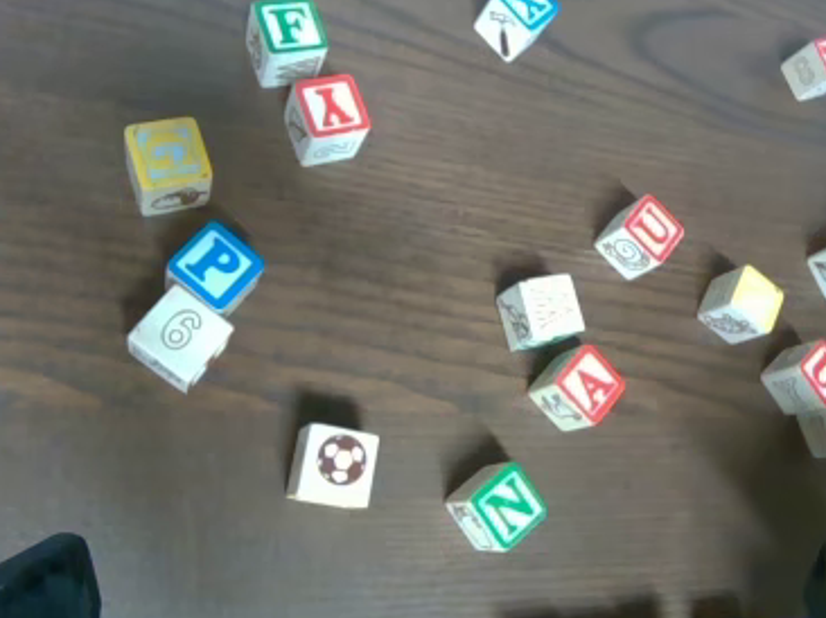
When the yellow block seen at column 165, row 152 and the pale block seen at column 337, row 452 are slid together sideways, which edge of the pale block seen at column 337, row 452 makes contact, left or right? left
After turning the image 90 degrees counterclockwise, is the yellow block seen at column 165, row 152 above or below the pale block seen at column 337, row 452? below
